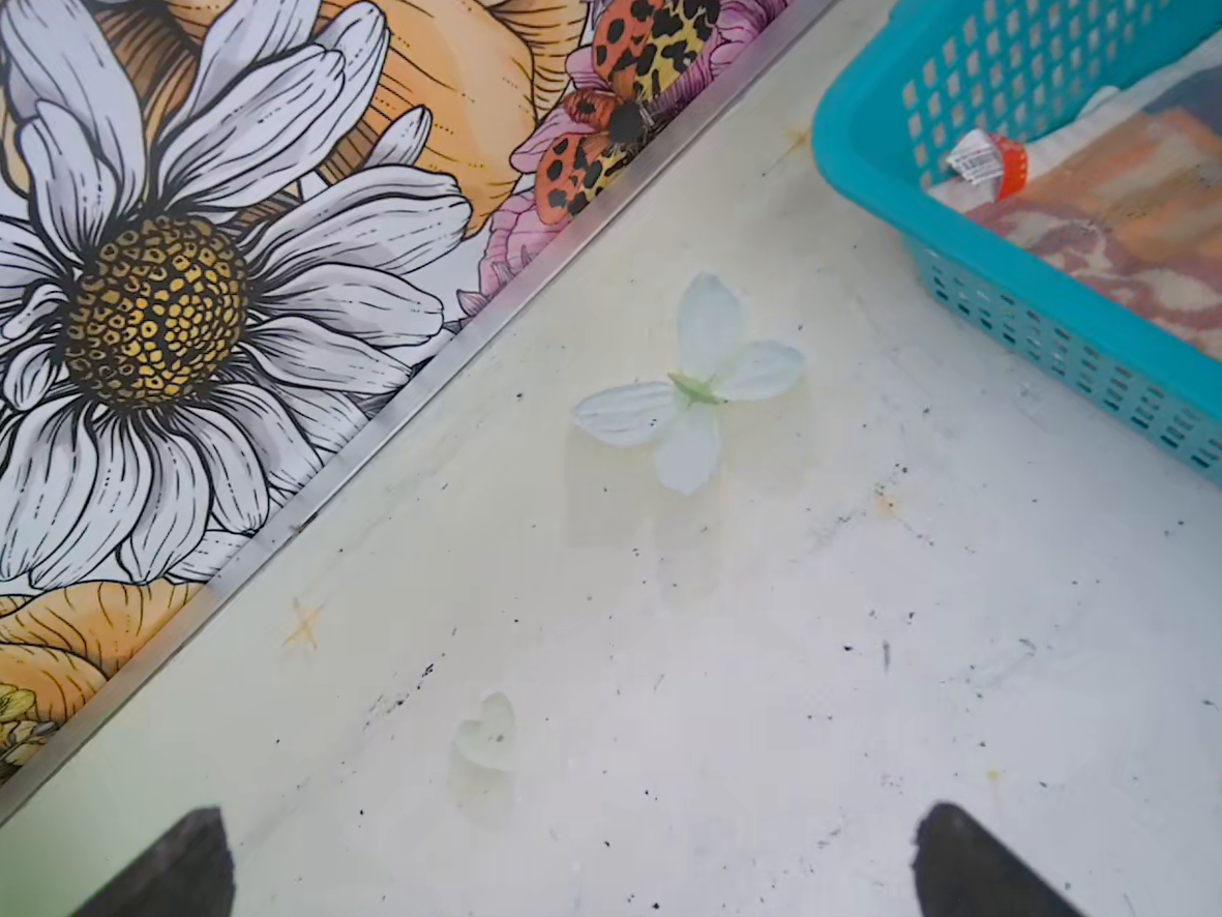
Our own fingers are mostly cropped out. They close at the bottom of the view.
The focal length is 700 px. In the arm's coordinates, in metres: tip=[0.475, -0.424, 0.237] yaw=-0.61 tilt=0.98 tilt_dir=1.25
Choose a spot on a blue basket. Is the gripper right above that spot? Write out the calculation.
Blue basket: pixel (1114, 330)
Going straight down, the gripper lands at: (785, 830)
Error right in the picture ≈ 0.119 m
Error up in the picture ≈ 0.116 m
Picture right, in the arm's axes = (cos(yaw), sin(yaw)) = (cos(-0.61), sin(-0.61)) = (0.820, -0.573)
Picture up, in the arm's axes = (-sin(yaw), cos(yaw)) = (0.573, 0.820)
Move = error right * picture right + error up * picture up = 0.119 * (0.820, -0.573) + 0.116 * (0.573, 0.820) = (0.164, 0.027) m
New position = tip + move = (0.475, -0.424) + (0.164, 0.027) = (0.639, -0.397) m
Distance to move = sqrt(0.164^2 + 0.027^2) = 0.166 m
Lined up (within 0.02 m)? 0.166 >= 0.02, so no
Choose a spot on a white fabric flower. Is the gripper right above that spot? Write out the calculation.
White fabric flower: pixel (692, 387)
Going straight down, the gripper lands at: (785, 830)
Error right in the picture ≈ -0.020 m
Error up in the picture ≈ 0.189 m
Picture right, in the arm's axes = (cos(yaw), sin(yaw)) = (cos(-0.61), sin(-0.61)) = (0.820, -0.573)
Picture up, in the arm's axes = (-sin(yaw), cos(yaw)) = (0.573, 0.820)
Move = error right * picture right + error up * picture up = -0.020 * (0.820, -0.573) + 0.189 * (0.573, 0.820) = (0.092, 0.166) m
New position = tip + move = (0.475, -0.424) + (0.092, 0.166) = (0.567, -0.258) m
Distance to move = sqrt(0.092^2 + 0.166^2) = 0.190 m
Lined up (within 0.02 m)? 0.190 >= 0.02, so no
